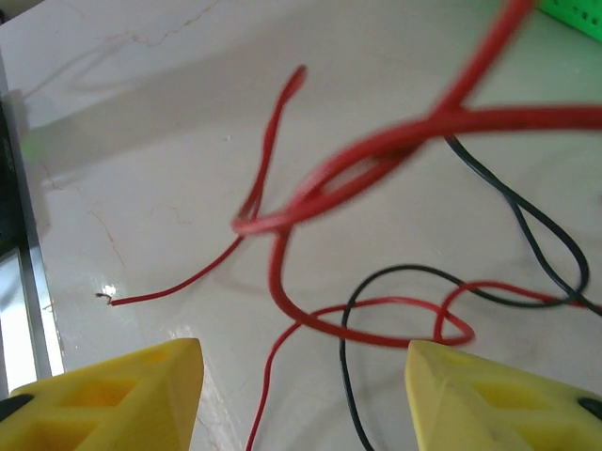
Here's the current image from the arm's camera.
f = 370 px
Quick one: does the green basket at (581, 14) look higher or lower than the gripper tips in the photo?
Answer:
The green basket at (581, 14) is higher in the photo.
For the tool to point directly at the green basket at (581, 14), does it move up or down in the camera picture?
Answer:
Head up to aim at the green basket.
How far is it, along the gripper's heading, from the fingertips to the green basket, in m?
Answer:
Around 0.20 metres forward.
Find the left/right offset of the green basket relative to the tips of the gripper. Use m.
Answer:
That's 0.18 metres to the right.
